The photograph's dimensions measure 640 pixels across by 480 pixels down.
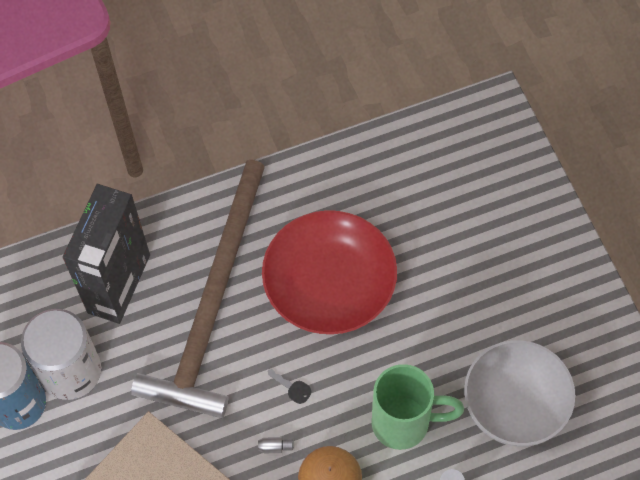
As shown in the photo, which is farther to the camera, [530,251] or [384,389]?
[530,251]

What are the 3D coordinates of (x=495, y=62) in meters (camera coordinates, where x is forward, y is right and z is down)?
(2.542, 0.323, -0.326)

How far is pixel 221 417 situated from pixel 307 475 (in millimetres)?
136

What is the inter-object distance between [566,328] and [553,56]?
100.4 cm

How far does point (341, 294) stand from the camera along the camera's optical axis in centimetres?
167.4

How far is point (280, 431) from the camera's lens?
1607 mm

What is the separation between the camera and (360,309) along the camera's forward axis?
65.39 inches

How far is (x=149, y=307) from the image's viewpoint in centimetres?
167.5

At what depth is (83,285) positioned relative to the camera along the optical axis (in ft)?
5.195

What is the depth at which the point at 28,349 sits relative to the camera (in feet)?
5.043

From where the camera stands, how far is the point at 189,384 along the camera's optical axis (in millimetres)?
1610

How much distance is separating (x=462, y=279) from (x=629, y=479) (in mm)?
307

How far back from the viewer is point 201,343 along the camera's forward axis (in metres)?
1.630

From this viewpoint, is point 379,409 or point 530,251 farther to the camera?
point 530,251

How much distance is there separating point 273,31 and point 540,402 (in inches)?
46.32

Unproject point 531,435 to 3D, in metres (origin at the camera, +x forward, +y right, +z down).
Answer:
(1.588, 0.243, 0.225)
